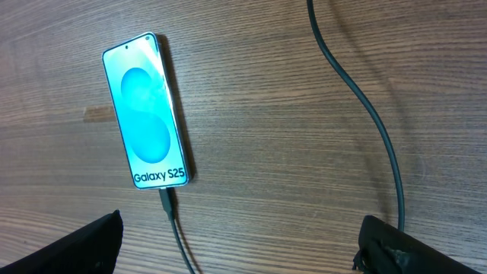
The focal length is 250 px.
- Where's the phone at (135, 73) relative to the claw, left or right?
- Left.
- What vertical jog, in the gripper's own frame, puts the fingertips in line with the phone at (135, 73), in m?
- 0.028 m up.
